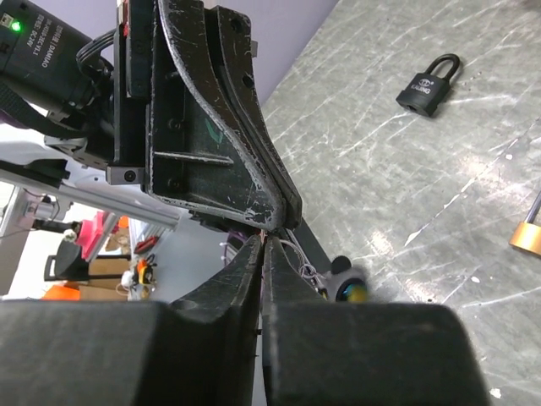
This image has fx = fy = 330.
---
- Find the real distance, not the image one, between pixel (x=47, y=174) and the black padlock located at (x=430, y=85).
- 548 millimetres.
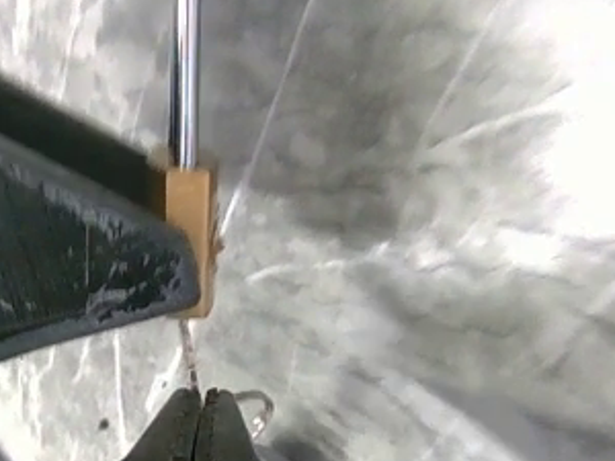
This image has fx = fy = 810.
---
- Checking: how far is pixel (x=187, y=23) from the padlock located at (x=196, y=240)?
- 34 millimetres.
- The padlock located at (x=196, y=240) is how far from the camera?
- 133 millimetres.
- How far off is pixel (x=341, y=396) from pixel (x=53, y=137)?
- 80 millimetres.
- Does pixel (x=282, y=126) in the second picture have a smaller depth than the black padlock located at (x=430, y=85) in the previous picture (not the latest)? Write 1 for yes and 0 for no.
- 1
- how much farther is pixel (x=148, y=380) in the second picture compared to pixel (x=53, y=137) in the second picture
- 88 millimetres.
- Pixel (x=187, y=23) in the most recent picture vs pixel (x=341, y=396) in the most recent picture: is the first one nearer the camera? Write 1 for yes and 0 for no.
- 1
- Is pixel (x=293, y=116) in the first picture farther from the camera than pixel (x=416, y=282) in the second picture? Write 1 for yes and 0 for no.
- 1
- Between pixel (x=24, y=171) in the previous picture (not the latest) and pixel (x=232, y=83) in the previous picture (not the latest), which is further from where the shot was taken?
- Pixel (x=24, y=171) in the previous picture (not the latest).
